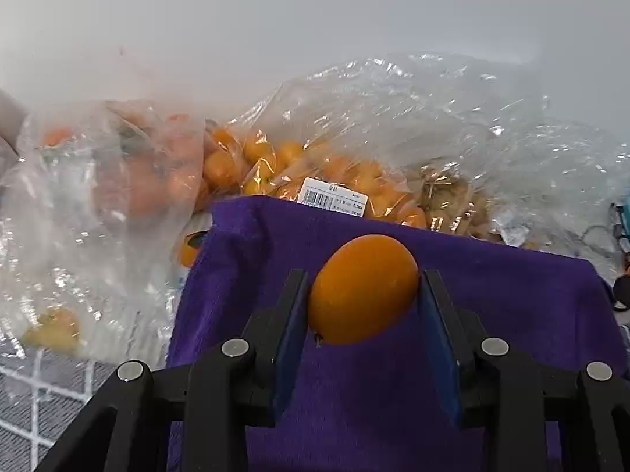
Jaw opening for the small orange fruit at x=367, y=282?
Answer: About 40 mm, judging by the image.
Where along the depth axis is the purple towel at x=364, y=442, counting from the camera?
Answer: Close to 179 mm.
